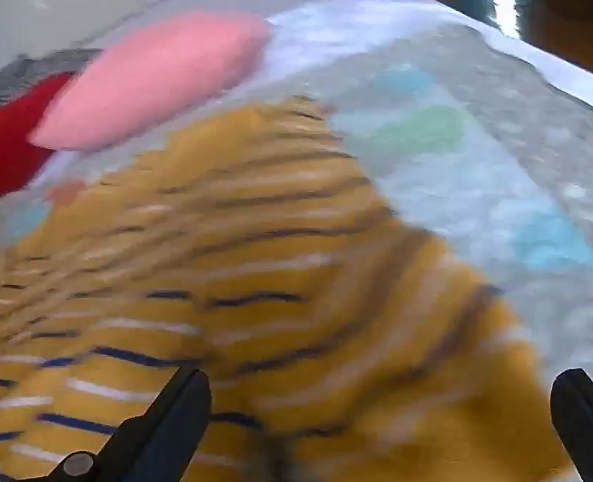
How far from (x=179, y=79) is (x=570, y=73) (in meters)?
0.501

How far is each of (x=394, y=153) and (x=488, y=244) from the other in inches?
5.76

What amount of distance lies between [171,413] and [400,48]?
0.625 metres

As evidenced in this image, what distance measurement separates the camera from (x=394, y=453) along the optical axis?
164mm

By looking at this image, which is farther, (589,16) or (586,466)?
(589,16)

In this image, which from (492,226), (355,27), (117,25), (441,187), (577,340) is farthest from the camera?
(117,25)

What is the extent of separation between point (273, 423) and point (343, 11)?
1.112 m

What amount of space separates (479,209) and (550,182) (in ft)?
0.178

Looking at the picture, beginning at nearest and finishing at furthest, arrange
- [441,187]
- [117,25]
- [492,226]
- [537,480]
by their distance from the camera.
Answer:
[537,480] → [492,226] → [441,187] → [117,25]

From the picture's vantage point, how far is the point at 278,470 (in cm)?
18.0

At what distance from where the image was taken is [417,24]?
701 millimetres

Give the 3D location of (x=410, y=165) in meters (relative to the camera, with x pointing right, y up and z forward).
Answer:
(0.088, 0.059, 0.335)

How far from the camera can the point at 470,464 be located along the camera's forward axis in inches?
5.81

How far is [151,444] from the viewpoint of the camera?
0.078 m

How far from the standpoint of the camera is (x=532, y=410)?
14.8cm

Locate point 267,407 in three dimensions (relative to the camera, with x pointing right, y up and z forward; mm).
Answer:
(-16, -78, 201)

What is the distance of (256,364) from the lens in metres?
0.221

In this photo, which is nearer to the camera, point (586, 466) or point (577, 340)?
point (586, 466)

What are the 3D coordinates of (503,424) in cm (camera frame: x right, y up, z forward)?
(8.0, -7.4, 15.2)

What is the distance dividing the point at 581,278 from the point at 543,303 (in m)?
0.026

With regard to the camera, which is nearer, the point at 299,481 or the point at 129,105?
the point at 299,481

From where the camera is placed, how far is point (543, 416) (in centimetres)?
14.5

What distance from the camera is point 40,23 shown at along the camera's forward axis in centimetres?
181.0
